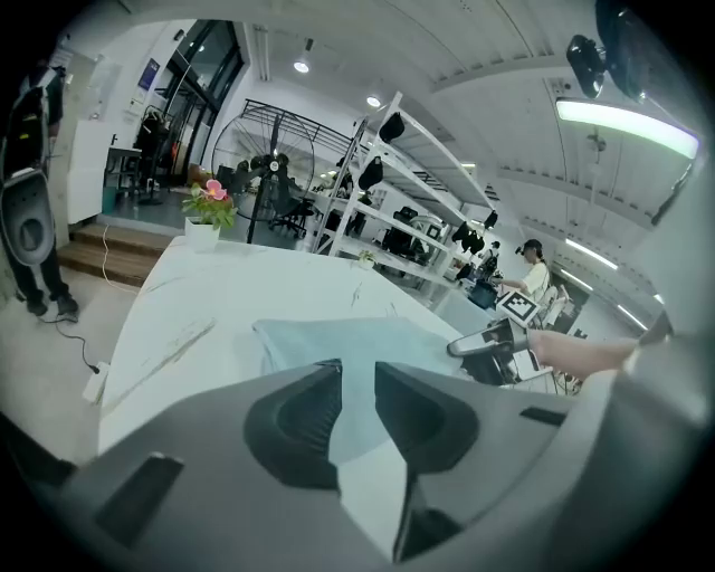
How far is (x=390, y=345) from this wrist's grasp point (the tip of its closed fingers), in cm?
20.8

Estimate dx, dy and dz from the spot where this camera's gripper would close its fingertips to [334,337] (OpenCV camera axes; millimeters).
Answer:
(-44, 38, 155)

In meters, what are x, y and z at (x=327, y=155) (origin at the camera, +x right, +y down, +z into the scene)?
(-1.123, -4.935, 5.650)

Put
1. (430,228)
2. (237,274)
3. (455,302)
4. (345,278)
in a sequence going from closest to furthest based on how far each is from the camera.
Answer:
(237,274) → (345,278) → (455,302) → (430,228)

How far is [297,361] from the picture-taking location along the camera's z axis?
0.640 ft

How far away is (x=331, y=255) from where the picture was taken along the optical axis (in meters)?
1.36

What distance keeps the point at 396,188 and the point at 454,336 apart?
1.96 meters

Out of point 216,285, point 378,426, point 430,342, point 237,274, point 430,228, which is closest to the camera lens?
point 378,426

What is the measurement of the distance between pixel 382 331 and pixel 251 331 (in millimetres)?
237

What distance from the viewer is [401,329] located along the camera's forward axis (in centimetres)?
36.5

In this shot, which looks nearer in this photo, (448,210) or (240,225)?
(448,210)

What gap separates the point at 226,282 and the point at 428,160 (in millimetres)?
2194

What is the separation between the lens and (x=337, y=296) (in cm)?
39.5

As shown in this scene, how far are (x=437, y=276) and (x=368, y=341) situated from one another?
2341mm

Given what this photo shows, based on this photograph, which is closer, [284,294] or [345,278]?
[284,294]

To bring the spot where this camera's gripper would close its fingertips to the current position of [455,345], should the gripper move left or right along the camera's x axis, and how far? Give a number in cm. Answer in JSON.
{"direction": "right", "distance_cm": 16.4}

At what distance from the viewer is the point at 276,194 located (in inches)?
43.24

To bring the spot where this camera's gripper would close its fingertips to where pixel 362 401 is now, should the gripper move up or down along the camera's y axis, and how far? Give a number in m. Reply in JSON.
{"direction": "down", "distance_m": 0.091}

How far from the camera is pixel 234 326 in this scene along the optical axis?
0.638 ft

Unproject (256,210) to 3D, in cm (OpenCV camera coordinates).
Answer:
(-72.9, -52.0, 107.0)

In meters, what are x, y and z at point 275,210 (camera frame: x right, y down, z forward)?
(-0.615, -0.541, 1.152)

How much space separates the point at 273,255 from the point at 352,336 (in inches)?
13.16

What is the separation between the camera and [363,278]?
58.2cm

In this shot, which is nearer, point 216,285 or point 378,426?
point 378,426

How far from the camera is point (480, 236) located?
6.521ft

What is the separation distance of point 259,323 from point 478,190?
240.3cm

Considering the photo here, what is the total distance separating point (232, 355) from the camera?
0.523ft
